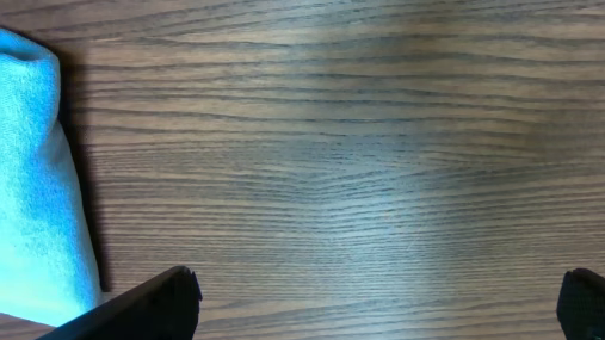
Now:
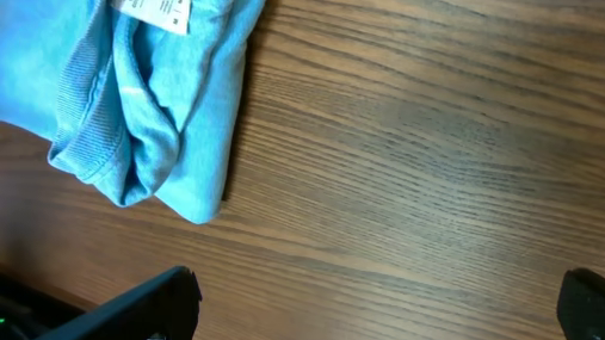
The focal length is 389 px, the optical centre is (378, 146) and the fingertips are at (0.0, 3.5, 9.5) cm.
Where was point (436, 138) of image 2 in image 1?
[289, 168]
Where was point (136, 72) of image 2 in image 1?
out of view
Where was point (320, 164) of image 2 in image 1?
[191, 224]
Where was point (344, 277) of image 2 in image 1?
[257, 326]
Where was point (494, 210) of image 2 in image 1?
[366, 217]
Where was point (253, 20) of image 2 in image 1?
[54, 107]
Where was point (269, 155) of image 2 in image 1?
[137, 231]
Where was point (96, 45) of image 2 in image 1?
out of view
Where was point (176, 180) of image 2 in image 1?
[28, 293]
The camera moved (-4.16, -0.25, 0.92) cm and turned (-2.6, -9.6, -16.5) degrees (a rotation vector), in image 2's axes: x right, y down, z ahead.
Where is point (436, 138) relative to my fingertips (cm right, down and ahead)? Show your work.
Same point in image 1: (289, 168)
Lens distortion: small
With the camera's turn undone = (289, 168) rotated by (2.6, 9.6, 16.5) degrees = (355, 134)
Parallax in x = 355 - 436 = -81 px
Pixels from centre = 355 - 378 = -23 px
Depth = (focal length * move right - pixels from centre * move ahead) / parallax = (389 * (-4.16) - (-23) * 0.92) / (-81) = (-1618.24 - (-21.16)) / (-81) = -1597.08 / (-81) = 19.7 cm
Right of the camera = (x - centre x) * depth / focal length = (436 - 378) * 19.7 / 389 = 2.9 cm
Down from the camera = (y - centre y) * depth / focal length = (138 - 146) * 19.7 / 389 = -0.4 cm
From the fingertips = (right, down, depth) - fingertips = (2.9, -0.4, 19.7) - (0.0, 3.5, 9.5) = (2.9, -3.9, 10.2) cm
Between the fingers? no
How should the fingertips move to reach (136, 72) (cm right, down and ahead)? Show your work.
Same point in image 1: out of view, so can't triangulate
Depth: about 18.2 cm
Right of the camera: about -11.5 cm
Down from the camera: about -3.5 cm
From the fingertips = (right, down, depth) - fingertips = (-11.5, -3.5, 18.2) - (0.0, 3.5, 9.5) = (-11.5, -7.0, 8.7) cm
Between the fingers? no
